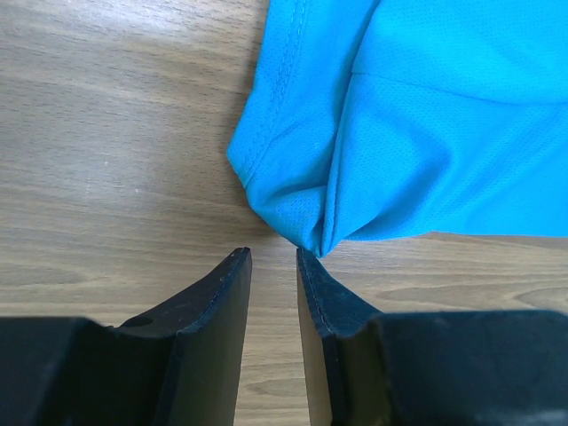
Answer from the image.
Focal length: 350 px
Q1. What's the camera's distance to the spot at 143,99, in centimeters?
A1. about 13.0 cm

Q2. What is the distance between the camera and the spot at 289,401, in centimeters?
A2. about 21.2 cm

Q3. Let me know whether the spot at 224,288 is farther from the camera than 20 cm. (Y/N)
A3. N

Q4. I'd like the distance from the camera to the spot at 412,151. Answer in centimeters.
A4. about 13.7 cm

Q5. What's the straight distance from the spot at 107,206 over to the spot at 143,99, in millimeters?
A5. about 46 mm

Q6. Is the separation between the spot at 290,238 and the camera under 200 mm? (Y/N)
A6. Y

